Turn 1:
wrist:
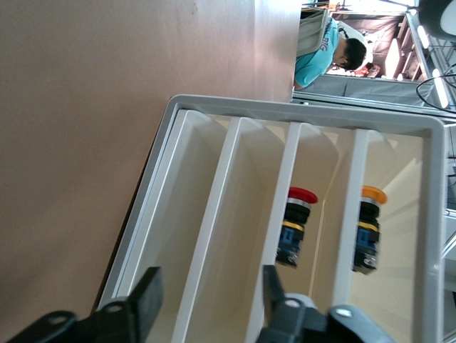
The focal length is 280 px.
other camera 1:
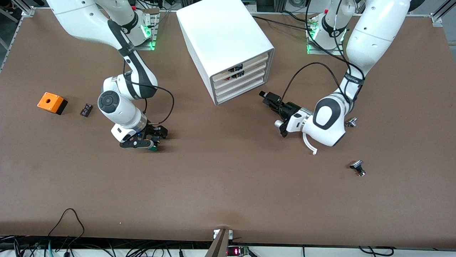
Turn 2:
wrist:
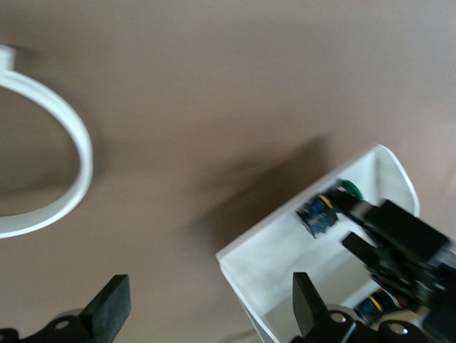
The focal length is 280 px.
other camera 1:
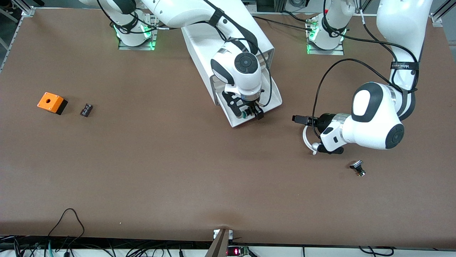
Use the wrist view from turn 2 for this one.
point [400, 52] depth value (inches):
15.8
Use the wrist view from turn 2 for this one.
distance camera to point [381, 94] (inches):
16.9
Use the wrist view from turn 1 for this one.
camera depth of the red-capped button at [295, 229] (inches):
10.5
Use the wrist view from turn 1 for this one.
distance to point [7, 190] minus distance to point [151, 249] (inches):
-5.0
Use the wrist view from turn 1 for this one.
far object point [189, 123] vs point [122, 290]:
point [189, 123]
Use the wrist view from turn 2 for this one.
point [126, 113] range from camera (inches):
11.1
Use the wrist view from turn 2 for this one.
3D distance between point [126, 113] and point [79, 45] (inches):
2.8
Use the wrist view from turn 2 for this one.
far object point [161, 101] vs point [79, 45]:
point [161, 101]
